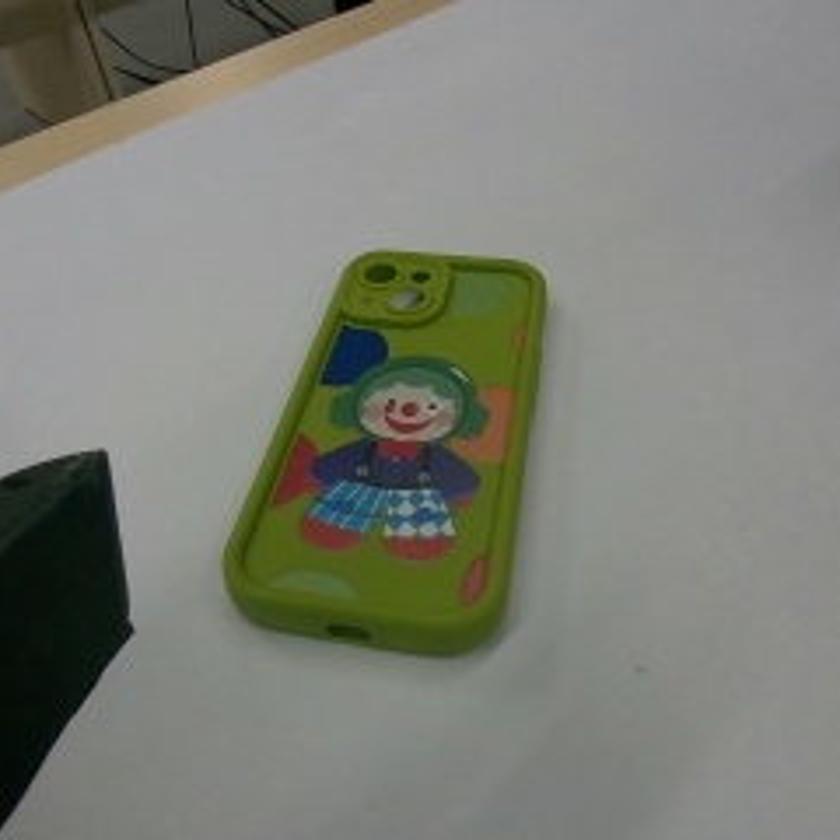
the phone case at x=376, y=530 measured width:
76mm
